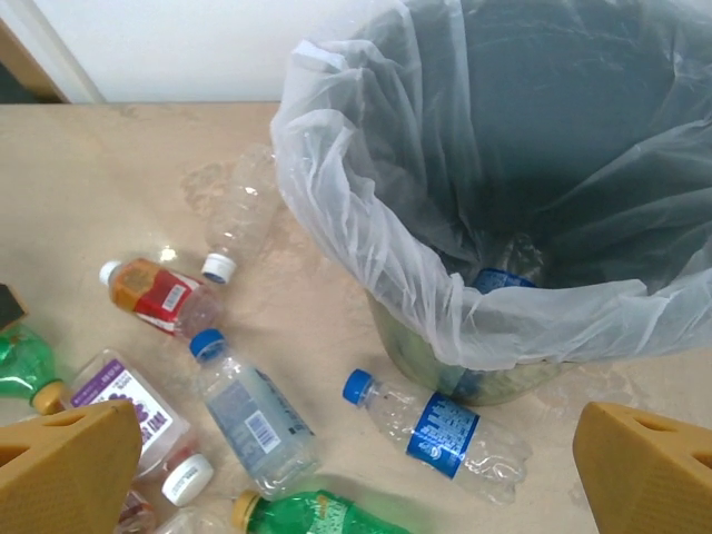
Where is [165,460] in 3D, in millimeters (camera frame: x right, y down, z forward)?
(-159, 165, 367)

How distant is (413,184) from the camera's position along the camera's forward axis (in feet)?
1.285

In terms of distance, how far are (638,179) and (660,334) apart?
0.185 meters

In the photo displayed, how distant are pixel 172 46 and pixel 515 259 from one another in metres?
0.519

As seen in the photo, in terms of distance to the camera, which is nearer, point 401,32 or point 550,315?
point 550,315

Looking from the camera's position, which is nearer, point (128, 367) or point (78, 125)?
point (128, 367)

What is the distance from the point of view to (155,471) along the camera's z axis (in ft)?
1.198

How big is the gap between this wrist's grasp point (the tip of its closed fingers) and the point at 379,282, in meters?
0.090

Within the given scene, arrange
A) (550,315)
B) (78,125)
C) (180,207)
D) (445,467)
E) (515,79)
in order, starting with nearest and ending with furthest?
(550,315) → (515,79) → (445,467) → (180,207) → (78,125)

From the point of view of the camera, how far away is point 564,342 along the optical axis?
0.156 metres

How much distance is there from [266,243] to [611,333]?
1.326 feet

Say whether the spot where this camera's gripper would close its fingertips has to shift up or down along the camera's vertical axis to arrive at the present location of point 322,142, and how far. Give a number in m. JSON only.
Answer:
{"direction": "up", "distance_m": 0.092}

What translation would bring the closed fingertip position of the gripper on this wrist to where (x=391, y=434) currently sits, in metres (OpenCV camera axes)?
(0.030, 0.106, 0.265)

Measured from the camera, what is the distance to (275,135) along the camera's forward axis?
0.212 m

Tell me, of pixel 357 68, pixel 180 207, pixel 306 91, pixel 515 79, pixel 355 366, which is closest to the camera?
pixel 306 91

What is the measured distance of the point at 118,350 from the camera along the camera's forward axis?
1.506 feet

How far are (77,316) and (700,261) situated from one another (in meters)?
0.550

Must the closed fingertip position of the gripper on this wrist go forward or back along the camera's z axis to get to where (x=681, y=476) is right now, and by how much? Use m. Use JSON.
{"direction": "back", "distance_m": 0.029}

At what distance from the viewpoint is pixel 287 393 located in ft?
1.385

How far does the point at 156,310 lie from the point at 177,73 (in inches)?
15.24

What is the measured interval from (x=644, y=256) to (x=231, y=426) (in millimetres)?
335

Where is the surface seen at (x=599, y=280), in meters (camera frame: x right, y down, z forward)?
(0.198, 0.013, 0.351)

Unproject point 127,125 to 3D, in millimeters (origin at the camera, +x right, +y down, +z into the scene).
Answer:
(-324, -200, 624)

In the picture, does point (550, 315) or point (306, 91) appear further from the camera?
point (306, 91)

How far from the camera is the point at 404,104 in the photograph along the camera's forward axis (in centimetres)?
30.5

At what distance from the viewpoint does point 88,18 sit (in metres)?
0.563

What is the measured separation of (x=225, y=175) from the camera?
1.845 feet
